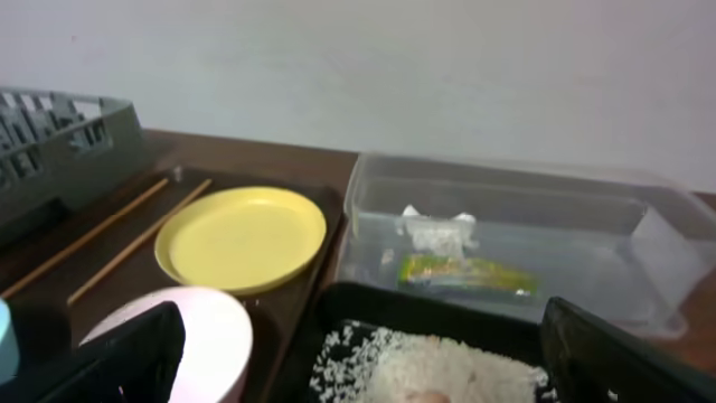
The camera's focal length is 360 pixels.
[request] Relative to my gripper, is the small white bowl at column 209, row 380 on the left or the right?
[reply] left
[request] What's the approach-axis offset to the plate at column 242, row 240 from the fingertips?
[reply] 29.1 cm
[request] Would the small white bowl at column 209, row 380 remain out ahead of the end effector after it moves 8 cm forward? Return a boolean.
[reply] true
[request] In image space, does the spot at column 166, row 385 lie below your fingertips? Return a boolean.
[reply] true
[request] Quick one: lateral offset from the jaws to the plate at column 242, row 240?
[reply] left by 13.3 cm
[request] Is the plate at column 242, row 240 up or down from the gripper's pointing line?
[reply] down
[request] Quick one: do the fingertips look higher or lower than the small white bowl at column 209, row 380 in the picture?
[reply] higher
